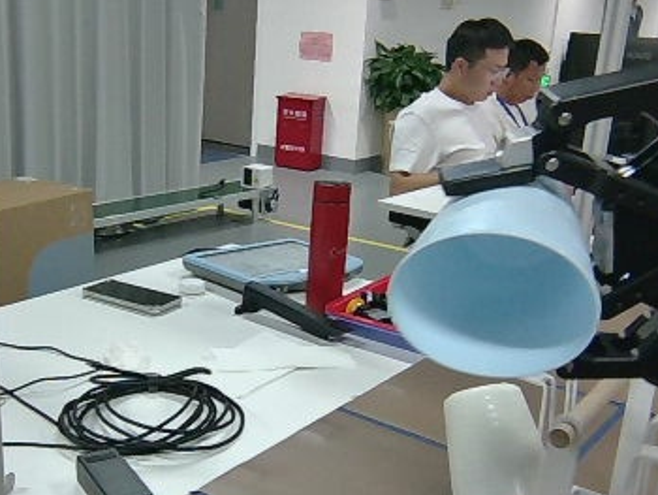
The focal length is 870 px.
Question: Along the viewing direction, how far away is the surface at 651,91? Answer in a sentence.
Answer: The depth is 15.8 in.

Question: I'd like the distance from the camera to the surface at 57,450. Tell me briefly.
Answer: Roughly 37.8 in from the viewpoint.

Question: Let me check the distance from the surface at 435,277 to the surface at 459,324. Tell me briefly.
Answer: Approximately 1.0 in.

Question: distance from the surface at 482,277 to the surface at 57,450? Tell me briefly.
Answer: About 27.8 in apart.

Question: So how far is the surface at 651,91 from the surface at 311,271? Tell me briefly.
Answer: Estimated: 42.9 in.

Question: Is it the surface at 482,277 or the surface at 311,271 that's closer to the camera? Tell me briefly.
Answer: The surface at 482,277, by the look of it.

